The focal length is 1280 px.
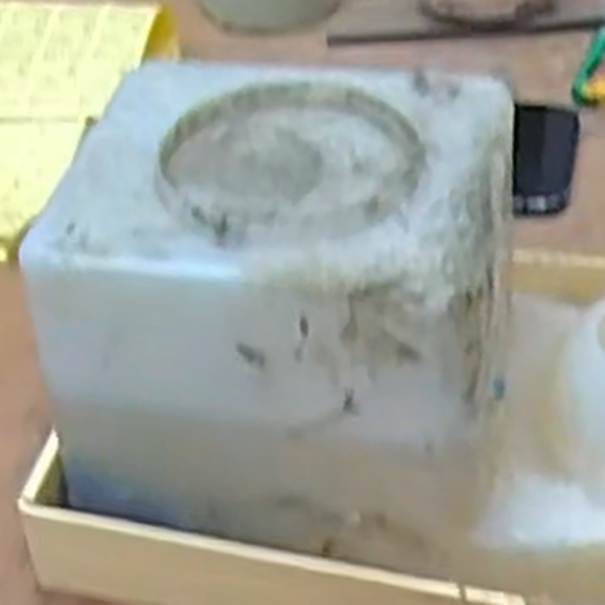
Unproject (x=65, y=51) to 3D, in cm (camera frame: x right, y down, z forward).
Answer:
(-10.4, -11.1, 55.6)

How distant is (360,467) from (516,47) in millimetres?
321

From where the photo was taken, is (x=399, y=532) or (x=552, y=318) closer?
(x=399, y=532)

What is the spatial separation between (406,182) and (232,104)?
6.1cm

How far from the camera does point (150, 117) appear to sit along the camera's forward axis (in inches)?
13.99

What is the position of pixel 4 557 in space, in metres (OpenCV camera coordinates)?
(-0.090, 0.077, 0.384)

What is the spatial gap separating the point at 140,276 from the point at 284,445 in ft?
0.198

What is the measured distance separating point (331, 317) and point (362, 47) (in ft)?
1.085

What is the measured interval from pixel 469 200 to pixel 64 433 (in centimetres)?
12.9

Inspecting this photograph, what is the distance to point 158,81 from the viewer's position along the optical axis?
1.206ft

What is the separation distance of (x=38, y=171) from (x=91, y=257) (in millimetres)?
225

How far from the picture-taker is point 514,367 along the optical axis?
383mm

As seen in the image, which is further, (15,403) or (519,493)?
(15,403)

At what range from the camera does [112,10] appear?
56.7 cm

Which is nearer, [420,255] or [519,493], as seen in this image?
[420,255]

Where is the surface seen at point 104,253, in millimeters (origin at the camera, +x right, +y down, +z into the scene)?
(-48, -12, 308)

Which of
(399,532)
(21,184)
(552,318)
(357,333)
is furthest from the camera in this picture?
(21,184)

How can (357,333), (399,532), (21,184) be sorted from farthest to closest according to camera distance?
(21,184), (399,532), (357,333)

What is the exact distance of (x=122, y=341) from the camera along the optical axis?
320 mm

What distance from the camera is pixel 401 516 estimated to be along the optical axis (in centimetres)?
33.9

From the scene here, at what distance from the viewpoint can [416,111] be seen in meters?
0.350

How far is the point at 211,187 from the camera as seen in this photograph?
0.332 metres

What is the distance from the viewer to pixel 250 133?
35.3 centimetres
